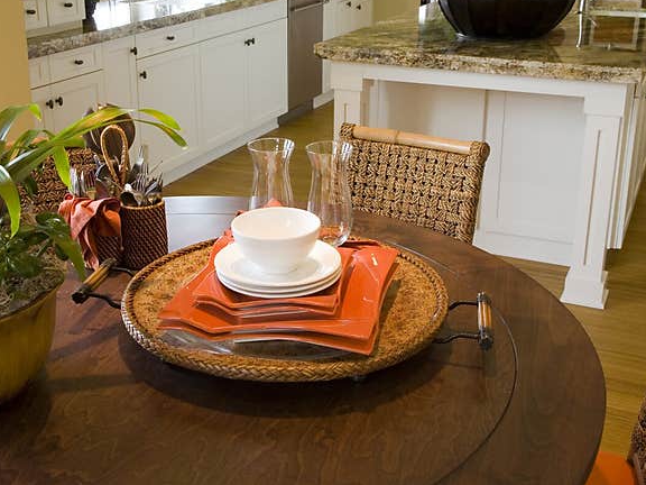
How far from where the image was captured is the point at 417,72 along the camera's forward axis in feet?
10.7

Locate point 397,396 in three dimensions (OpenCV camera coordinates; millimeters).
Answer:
(104, 217, 1259)

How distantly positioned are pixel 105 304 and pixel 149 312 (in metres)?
0.15

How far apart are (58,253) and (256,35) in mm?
4188

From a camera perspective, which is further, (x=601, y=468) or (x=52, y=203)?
(x=52, y=203)

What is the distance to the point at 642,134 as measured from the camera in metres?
3.98

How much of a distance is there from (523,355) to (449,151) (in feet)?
2.55

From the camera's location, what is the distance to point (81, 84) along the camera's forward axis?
373 centimetres

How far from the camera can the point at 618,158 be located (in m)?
3.10

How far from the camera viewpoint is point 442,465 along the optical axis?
1.11 metres

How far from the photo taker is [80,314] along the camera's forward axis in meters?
1.48

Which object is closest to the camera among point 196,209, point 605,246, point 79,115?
point 196,209

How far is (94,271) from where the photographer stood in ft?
5.12

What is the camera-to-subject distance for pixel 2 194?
3.30 feet

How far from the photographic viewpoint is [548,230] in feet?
11.8

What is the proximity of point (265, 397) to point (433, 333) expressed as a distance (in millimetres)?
279

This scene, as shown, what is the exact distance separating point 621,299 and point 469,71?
1.03 m

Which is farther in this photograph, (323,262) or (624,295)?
(624,295)

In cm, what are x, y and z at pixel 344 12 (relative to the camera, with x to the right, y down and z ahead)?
(15, -163, 630)

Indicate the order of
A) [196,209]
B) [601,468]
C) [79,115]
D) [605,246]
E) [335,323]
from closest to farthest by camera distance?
[335,323] < [601,468] < [196,209] < [605,246] < [79,115]

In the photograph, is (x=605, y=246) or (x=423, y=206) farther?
(x=605, y=246)

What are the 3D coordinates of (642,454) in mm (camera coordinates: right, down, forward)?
(539, 357, 1543)

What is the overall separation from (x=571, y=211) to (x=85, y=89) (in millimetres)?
2078
